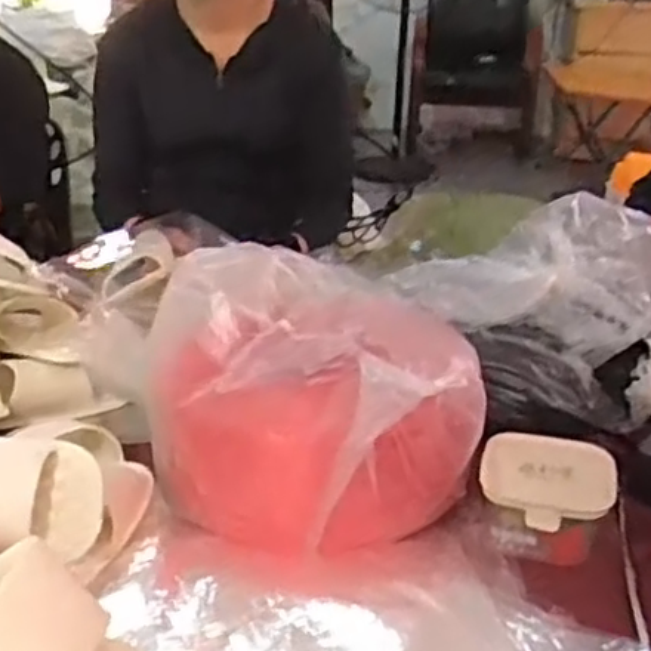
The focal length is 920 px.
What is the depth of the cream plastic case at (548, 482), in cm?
80.4
